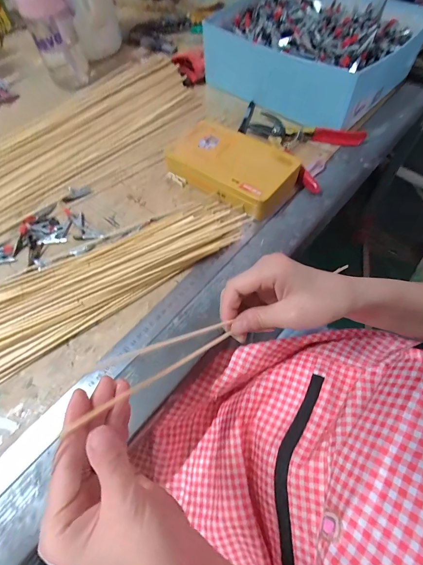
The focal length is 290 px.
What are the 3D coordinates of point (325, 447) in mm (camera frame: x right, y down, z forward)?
(109, 159, 275)

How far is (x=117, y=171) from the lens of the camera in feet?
1.563

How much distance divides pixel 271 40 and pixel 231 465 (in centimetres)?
62.7

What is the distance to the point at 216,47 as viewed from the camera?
546mm

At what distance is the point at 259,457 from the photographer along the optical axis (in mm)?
320

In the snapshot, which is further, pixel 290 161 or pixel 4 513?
pixel 290 161

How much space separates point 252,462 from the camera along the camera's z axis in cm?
33.2

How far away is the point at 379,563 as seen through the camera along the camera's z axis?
0.583 feet

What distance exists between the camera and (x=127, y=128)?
51.9 centimetres

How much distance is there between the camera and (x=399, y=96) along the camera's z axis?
0.540 m

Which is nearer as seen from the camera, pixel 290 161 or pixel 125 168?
pixel 290 161

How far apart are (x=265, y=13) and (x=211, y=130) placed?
0.291 meters

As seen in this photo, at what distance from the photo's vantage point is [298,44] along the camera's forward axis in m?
0.488

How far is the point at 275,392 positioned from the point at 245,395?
0.036 meters

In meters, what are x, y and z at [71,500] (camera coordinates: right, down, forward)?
(-0.087, 0.135, 0.178)

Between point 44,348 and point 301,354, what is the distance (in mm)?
304

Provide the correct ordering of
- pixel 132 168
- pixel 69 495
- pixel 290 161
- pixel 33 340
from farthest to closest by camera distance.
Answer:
pixel 132 168 > pixel 290 161 > pixel 33 340 > pixel 69 495

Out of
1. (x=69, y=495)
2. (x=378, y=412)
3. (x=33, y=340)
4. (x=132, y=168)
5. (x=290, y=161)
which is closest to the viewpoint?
(x=69, y=495)

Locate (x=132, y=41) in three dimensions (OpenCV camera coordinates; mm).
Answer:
(-188, -570, 694)

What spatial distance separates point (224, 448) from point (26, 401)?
223 millimetres

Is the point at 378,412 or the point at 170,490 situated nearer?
the point at 378,412

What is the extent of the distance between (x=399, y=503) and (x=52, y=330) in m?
0.350

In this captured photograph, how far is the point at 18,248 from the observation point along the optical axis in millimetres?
400
